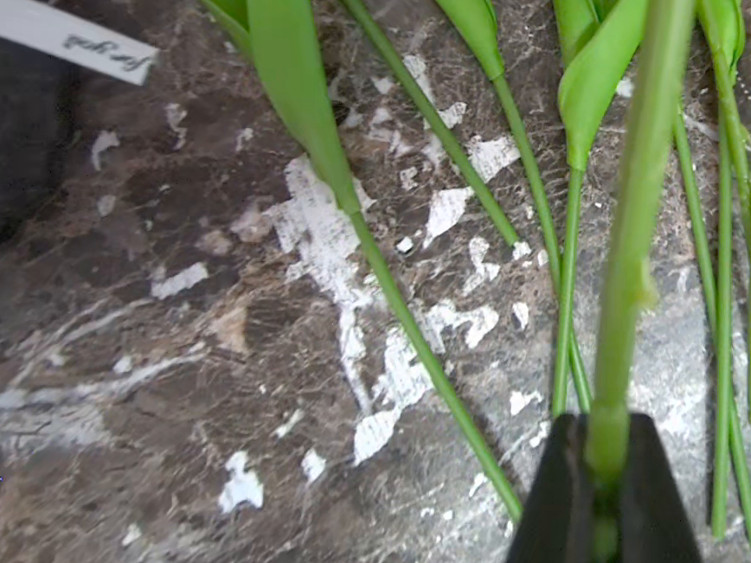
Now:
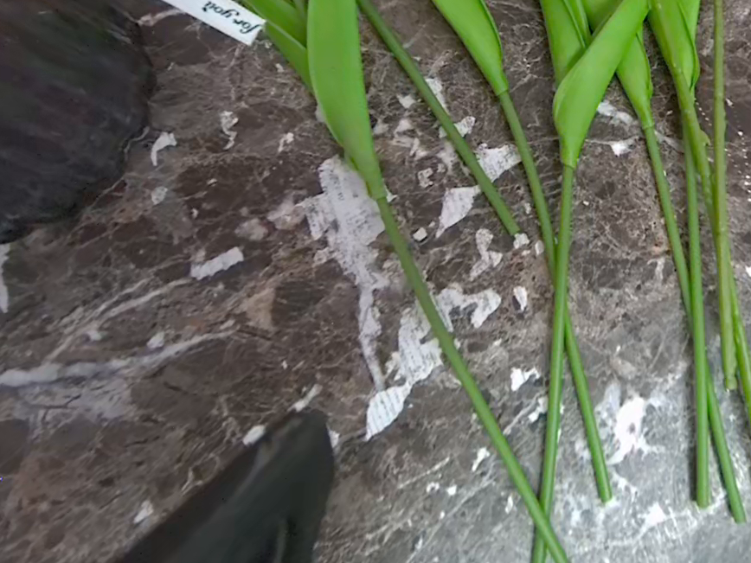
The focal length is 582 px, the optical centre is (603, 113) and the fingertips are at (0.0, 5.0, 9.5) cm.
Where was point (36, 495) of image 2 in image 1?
[21, 518]
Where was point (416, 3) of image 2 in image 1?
out of view
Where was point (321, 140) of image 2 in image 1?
[285, 136]
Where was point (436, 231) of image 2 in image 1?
[423, 241]
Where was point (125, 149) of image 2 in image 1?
[59, 155]
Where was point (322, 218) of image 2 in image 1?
[292, 228]
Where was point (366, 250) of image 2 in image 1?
[344, 264]
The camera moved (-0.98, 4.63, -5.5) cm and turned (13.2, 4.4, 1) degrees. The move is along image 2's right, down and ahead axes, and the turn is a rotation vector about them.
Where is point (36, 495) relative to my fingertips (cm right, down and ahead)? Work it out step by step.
Same point in image 1: (21, 518)
Lens distortion: small
With the camera's turn undone = (21, 518) rotated by (-13.2, -4.4, -1) degrees = (-231, 838)
Shift in y = 838 - 495 = 343 px
Pixels from centre = 838 - 113 = 725 px
Depth = (focal length * move down - pixels from centre * move ahead) / shift = (582 * 4.63 - 725 * (-5.5)) / 343 = (2694.66 - (-3987.5)) / 343 = 6682.16 / 343 = 19.5 cm
Right of the camera ~ -19.1 cm
Down from the camera ~ 12.0 cm
From the fingertips = (right, down, depth) - fingertips = (-19.1, 12.0, 19.5) - (0.0, 5.0, 9.5) = (-19.1, 7.0, 10.0) cm
Between the fingers? no
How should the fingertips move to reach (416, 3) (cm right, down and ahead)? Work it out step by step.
Same point in image 1: out of view, so can't triangulate
Estimated depth ~ 27.7 cm
Right of the camera ~ -8.9 cm
Down from the camera ~ -4.9 cm
From the fingertips = (right, down, depth) - fingertips = (-8.9, -4.9, 27.7) - (0.0, 5.0, 9.5) = (-8.9, -9.9, 18.2) cm
Between the fingers? no
